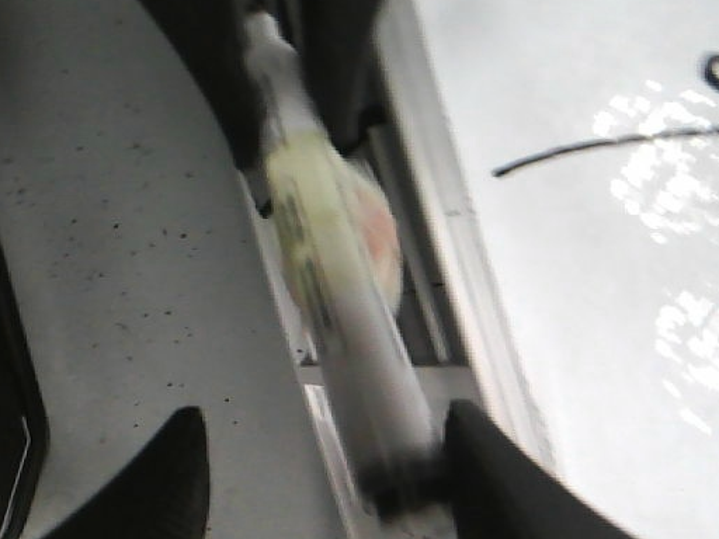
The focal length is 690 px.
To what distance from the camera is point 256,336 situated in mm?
1084

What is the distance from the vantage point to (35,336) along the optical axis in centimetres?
97.5

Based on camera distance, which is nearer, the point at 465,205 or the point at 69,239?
the point at 465,205

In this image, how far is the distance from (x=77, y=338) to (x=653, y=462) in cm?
89.7

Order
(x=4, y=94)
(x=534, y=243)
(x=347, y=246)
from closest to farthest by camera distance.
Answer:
(x=347, y=246) → (x=534, y=243) → (x=4, y=94)

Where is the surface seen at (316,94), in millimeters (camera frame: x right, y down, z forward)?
(-9, -37, 145)

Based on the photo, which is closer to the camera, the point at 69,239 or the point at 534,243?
the point at 534,243

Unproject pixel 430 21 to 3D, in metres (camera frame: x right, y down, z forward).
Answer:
(0.029, -0.101, 0.282)

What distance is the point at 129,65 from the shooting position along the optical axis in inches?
42.55

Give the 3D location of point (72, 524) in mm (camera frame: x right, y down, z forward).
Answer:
(-33, 29, 78)

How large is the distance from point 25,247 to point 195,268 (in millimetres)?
245

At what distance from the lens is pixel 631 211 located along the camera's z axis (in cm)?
25.6

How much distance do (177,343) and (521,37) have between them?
2.861 ft

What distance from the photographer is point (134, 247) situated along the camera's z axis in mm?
1044

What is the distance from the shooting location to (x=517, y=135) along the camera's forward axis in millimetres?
271

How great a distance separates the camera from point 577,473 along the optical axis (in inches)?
10.97

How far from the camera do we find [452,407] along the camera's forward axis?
11.5 centimetres

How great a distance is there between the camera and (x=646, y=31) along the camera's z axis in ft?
0.806

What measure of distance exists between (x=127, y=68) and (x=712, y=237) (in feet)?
3.329

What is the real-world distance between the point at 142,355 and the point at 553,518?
101.1cm

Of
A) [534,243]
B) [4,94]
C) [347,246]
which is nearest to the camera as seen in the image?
[347,246]

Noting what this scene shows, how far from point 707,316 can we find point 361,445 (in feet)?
0.621
